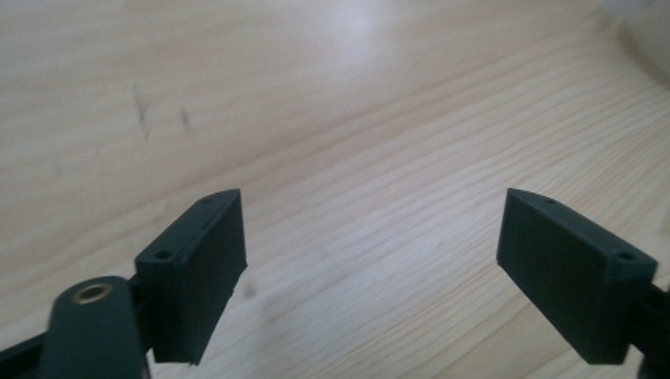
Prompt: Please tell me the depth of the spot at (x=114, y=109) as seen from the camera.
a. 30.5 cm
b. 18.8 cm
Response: b.

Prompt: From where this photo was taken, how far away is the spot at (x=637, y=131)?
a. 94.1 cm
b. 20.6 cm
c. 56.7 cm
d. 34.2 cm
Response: b.

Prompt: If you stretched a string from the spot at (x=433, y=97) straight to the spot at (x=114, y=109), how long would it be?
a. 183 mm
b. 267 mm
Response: a.

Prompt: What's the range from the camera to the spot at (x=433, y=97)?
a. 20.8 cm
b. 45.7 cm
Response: a.

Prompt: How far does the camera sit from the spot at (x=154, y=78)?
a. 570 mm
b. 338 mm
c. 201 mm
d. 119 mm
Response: c.

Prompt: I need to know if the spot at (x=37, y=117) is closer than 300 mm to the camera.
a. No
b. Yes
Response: b.

